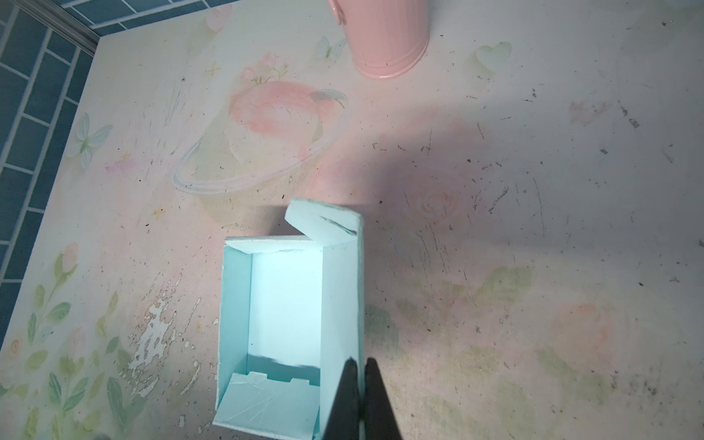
I want to know how far the surface at (x=68, y=374) is from the camera. [m] About 0.354 m.
How far into the scene is the surface at (x=86, y=182), counting from the camera, in m? About 0.430 m.
Using depth, how far is the surface at (x=483, y=165) from the surface at (x=68, y=374), in m? About 0.604 m.
